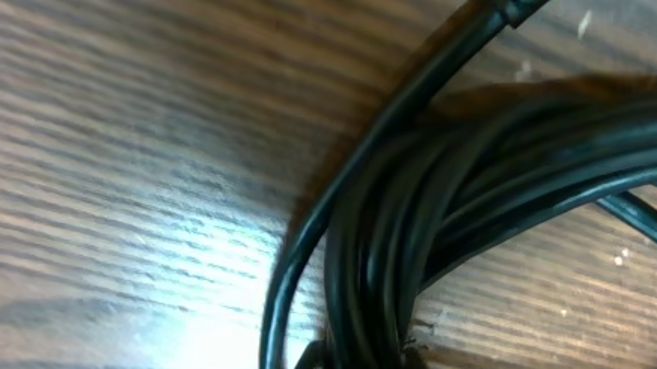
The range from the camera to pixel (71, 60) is 0.078 meters.
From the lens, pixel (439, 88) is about 0.075 meters away.
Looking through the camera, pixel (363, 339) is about 0.089 meters away.
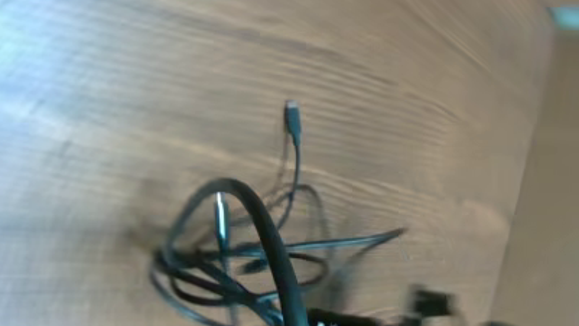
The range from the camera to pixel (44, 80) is 0.300 meters.
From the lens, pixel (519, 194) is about 0.903 meters away.
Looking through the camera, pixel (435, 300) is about 0.453 meters away.
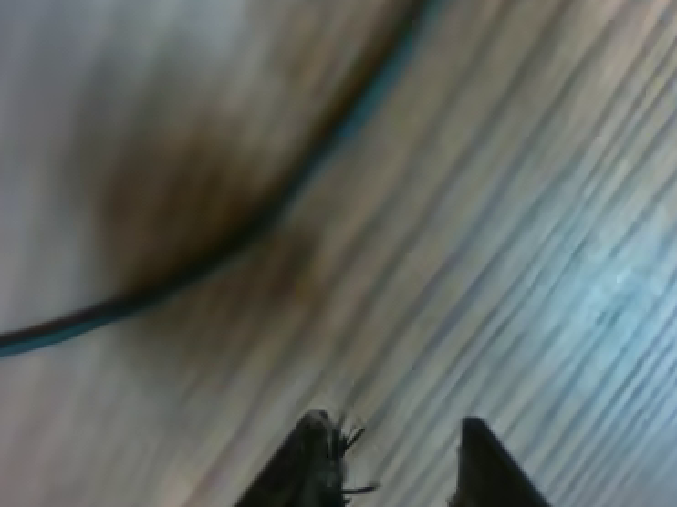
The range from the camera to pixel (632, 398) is 0.138 meters.
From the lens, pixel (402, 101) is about 0.112 meters away.
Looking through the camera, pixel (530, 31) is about 0.109 meters away.
